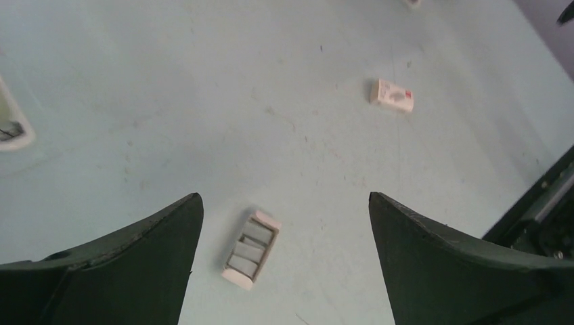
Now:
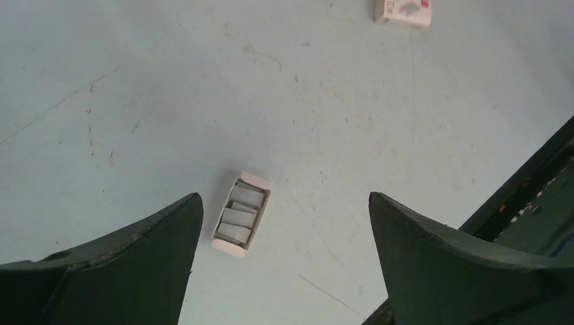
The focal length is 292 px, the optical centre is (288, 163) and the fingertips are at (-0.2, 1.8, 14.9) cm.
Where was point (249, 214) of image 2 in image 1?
[258, 249]
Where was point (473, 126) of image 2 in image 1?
[446, 195]
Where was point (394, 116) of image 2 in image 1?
[383, 179]
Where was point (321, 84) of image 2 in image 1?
[326, 146]
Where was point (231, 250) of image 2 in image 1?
[240, 282]
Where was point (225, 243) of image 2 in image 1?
[236, 273]
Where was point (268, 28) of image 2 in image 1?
[286, 97]
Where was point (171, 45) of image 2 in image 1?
[207, 99]
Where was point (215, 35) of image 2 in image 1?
[244, 96]
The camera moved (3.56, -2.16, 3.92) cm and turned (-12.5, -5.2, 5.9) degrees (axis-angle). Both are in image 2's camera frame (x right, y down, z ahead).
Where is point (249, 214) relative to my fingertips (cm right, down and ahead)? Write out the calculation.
Match in image 1: (258, 249)
Lens distortion: small
Corrected for the turn = (258, 249) rotated by (12.5, 5.2, -5.9) degrees = (291, 184)
Shift in x = 291 - 249 = 42 px
Pixels from centre = 291 - 288 = 3 px
Depth = (focal length * move right - pixels from centre * move ahead) / shift = (292 * 3.56 - 3 * 3.92) / 42 = (1039.52 - 11.76) / 42 = 1027.76 / 42 = 24.5 cm
Right of the camera = (x - centre x) * depth / focal length = (249 - 288) * 24.5 / 292 = -3.3 cm
Down from the camera = (y - centre y) * depth / focal length = (214 - 163) * 24.5 / 292 = 4.3 cm
From the fingertips = (right, down, depth) - fingertips = (-3.3, 4.3, 24.5) - (-0.2, 1.8, 14.9) = (-3.1, 2.5, 9.6) cm
Would the fingertips close on that exact spot? no
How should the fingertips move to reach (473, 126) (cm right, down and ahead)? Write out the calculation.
Match in image 1: (446, 195)
Lens distortion: small
Corrected for the turn = (446, 195) rotated by (12.5, 5.2, -5.9) degrees = (483, 112)
Shift in y = 112 - 126 = -14 px
Pixels from centre = 112 - 163 = -51 px
Depth = (focal length * move down - pixels from centre * move ahead) / shift = (292 * (-2.16) - (-51) * 3.92) / (-14) = (-630.72 - (-199.92)) / (-14) = -430.8 / (-14) = 30.8 cm
Right of the camera ≈ 19.7 cm
Down from the camera ≈ -3.9 cm
From the fingertips = (right, down, depth) - fingertips = (19.7, -3.9, 30.8) - (-0.2, 1.8, 14.9) = (19.9, -5.7, 15.9) cm
Would the fingertips close on that exact spot? no
